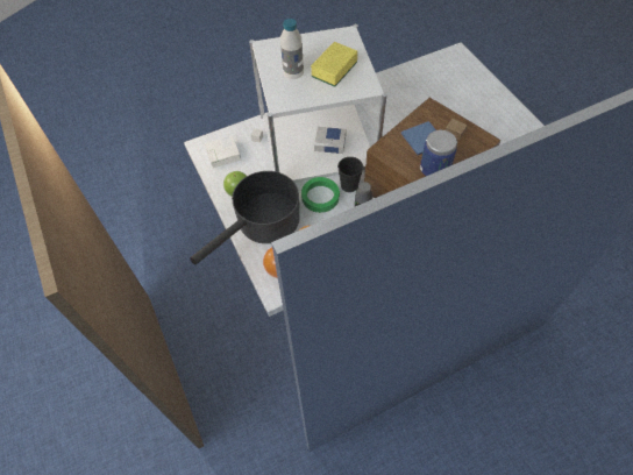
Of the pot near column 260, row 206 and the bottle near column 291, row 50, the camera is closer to the bottle.
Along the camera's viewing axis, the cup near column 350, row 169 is 1.5 m out.
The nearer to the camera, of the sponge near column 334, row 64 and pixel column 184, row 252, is the sponge near column 334, row 64.
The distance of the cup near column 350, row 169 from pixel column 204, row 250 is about 0.5 m.
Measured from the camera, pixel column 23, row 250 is 2.3 m away.
